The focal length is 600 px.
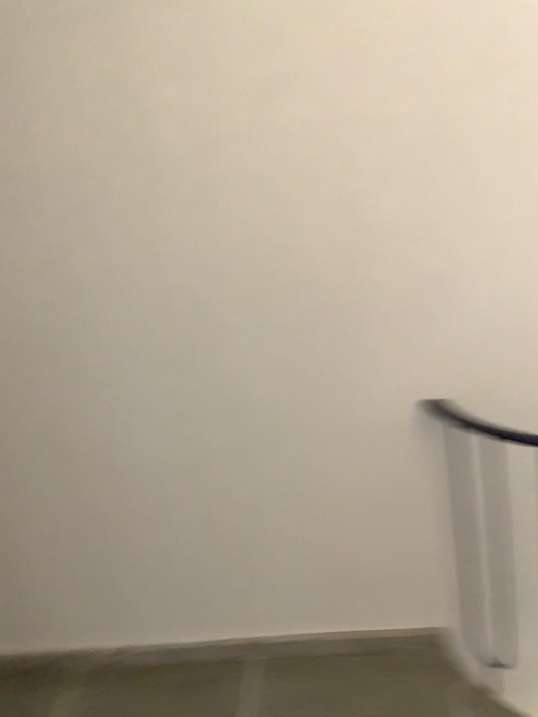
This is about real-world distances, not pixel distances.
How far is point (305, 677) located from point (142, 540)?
0.74 meters

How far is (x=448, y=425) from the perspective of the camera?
1.95 meters

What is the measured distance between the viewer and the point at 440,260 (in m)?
1.82

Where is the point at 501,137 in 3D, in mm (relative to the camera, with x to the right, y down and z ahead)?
(670, -612, 1715)

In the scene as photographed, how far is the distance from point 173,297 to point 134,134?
505mm

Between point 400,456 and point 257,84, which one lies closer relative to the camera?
point 257,84

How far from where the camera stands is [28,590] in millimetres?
2270

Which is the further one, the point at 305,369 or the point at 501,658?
the point at 501,658

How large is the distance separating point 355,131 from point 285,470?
1.11 metres

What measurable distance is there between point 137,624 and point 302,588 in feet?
2.14

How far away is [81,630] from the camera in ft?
7.48

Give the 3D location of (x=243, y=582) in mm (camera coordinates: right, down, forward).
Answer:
(-87, 841, 2168)

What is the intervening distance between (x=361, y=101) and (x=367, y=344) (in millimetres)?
725

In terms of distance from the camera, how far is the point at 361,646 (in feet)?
7.05

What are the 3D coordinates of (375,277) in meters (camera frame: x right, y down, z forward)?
(0.33, -0.23, 1.85)

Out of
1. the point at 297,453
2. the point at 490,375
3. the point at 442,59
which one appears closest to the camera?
the point at 442,59

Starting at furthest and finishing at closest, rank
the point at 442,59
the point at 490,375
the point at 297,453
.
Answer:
the point at 297,453, the point at 490,375, the point at 442,59

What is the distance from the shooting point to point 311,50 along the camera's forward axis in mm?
1702

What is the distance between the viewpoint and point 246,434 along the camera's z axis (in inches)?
79.6

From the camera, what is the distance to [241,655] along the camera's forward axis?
220 centimetres

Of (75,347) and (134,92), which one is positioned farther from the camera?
(75,347)

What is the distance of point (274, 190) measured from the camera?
5.95 feet

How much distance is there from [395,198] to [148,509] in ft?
4.41
